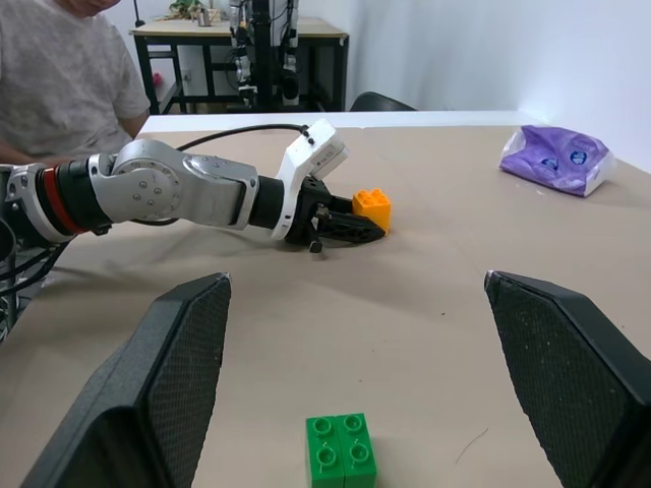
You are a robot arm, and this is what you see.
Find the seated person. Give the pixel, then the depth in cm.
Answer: [62, 70], 90.3 centimetres
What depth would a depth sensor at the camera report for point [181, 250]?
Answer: 38.4 centimetres
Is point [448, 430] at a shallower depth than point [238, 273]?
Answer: yes
